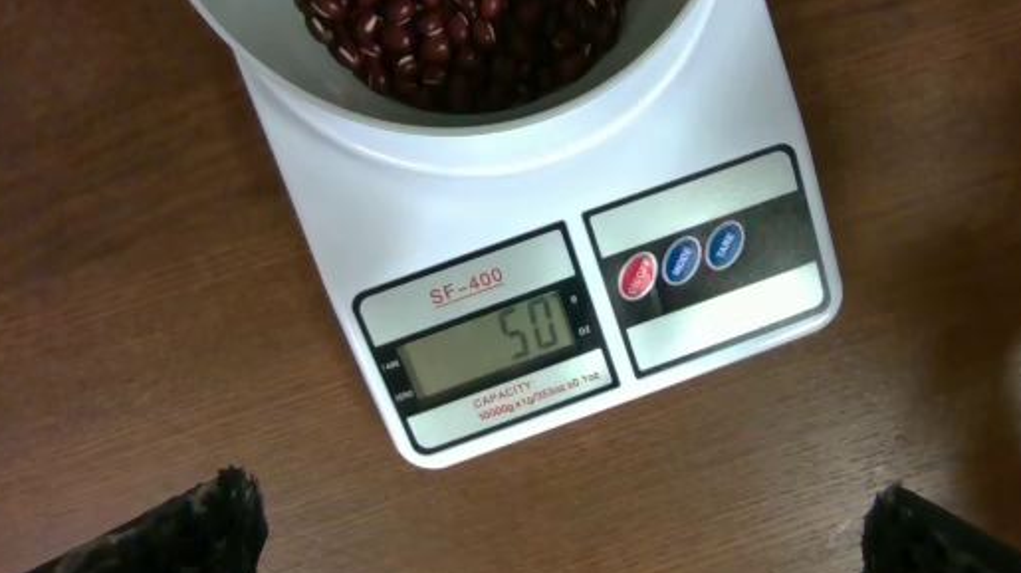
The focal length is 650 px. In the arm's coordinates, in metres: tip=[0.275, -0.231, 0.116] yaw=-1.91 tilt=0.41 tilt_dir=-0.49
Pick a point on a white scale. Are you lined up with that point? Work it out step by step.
White scale: pixel (546, 290)
Spot straight below the gripper: (551, 381)
Gap right in the picture: about -0.002 m
Gap up in the picture: about 0.029 m
Picture right, in the arm's axes = (cos(yaw), sin(yaw)) = (cos(-1.91), sin(-1.91)) = (-0.333, -0.943)
Picture up, in the arm's axes = (-sin(yaw), cos(yaw)) = (0.943, -0.333)
Move = gap right * picture right + gap up * picture up = -0.002 * (-0.333, -0.943) + 0.029 * (0.943, -0.333) = (0.028, -0.008) m
Goal = tip + move = (0.275, -0.231) + (0.028, -0.008) = (0.303, -0.239) m
Distance to move = sqrt(0.028^2 + (-0.008)^2) = 0.029 m
Lined up (within 0.02 m)? 0.029 >= 0.02, so no
